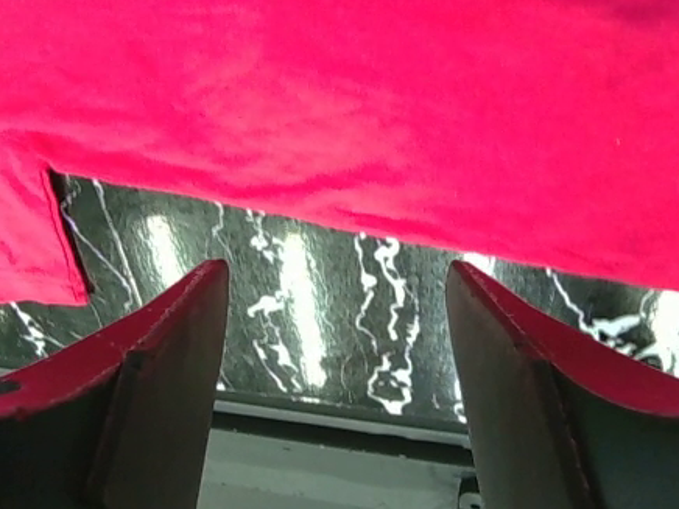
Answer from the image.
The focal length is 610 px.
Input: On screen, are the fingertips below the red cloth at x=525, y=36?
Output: yes
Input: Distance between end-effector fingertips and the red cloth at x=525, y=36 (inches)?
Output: 4.2 inches
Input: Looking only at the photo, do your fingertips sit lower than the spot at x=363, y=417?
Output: no
